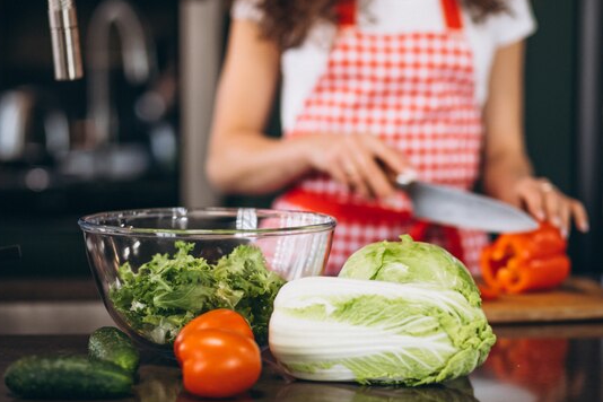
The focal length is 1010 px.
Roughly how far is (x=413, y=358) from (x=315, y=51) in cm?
131

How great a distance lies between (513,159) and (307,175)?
489 millimetres

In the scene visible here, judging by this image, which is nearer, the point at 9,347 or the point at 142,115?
the point at 9,347

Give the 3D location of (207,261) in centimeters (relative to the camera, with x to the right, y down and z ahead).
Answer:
(-11, 7, 114)

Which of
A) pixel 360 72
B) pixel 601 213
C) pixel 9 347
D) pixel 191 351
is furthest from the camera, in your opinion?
pixel 601 213

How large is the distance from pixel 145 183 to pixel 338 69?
46.8 inches

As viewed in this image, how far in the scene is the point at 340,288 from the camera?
1.06 meters

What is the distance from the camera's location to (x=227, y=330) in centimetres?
102

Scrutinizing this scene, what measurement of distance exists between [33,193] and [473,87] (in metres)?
1.54

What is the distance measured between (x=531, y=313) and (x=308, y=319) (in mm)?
663

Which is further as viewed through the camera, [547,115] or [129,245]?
[547,115]

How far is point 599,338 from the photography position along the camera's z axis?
1462 millimetres

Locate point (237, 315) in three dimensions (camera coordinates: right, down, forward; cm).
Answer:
(-7, 12, 108)

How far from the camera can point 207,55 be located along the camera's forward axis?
3.23 meters

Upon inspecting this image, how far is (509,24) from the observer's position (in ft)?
7.91

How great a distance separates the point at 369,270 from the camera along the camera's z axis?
1.12 meters

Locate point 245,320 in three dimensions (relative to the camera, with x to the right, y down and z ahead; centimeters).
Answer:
(-6, 13, 112)

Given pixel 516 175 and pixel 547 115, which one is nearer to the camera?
pixel 516 175

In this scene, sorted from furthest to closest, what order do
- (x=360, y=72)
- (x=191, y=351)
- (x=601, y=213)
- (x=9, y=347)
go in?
1. (x=601, y=213)
2. (x=360, y=72)
3. (x=9, y=347)
4. (x=191, y=351)

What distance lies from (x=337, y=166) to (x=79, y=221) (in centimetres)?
79

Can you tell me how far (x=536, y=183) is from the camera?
2.01m

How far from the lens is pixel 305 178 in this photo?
229cm

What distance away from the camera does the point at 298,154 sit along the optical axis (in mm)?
2066
